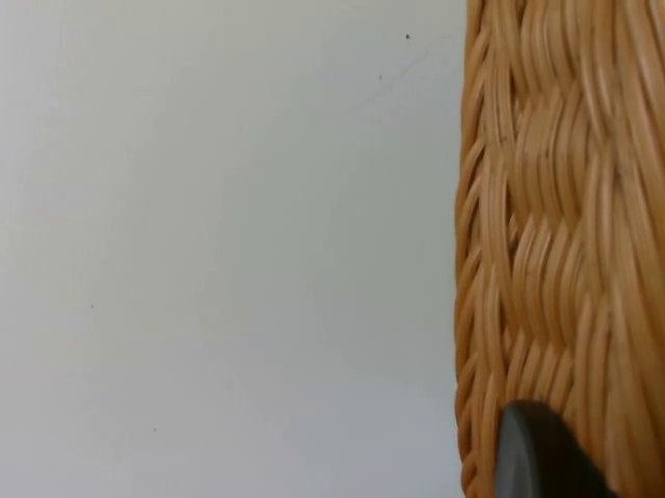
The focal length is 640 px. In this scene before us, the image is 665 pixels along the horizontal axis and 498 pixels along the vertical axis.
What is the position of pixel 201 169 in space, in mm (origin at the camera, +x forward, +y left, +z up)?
(245, 52, 35)

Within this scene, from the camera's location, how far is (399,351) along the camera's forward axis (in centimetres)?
27.5

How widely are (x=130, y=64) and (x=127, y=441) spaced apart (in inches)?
5.47

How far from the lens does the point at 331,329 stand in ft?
0.87

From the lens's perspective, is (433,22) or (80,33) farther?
(433,22)

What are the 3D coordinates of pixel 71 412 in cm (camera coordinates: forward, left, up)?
(23.1, 9.5, -5.5)

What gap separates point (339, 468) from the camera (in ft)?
0.87

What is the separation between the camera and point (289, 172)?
0.841 feet

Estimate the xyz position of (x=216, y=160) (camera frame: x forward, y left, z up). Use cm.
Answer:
(24.7, 4.6, 3.9)

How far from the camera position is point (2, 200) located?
0.22 m

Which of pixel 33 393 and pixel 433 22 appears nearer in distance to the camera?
pixel 33 393

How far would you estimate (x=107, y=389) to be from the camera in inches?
9.24

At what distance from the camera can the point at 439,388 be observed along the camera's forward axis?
28.1 cm

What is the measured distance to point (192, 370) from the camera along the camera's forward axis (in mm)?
245

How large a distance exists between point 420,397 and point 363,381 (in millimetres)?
28

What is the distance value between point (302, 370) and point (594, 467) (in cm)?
17.8

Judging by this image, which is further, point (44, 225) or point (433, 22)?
point (433, 22)

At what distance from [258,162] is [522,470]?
0.581 ft

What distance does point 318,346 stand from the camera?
0.26 meters

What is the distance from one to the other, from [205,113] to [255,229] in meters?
0.05

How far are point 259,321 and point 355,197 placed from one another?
0.07 meters
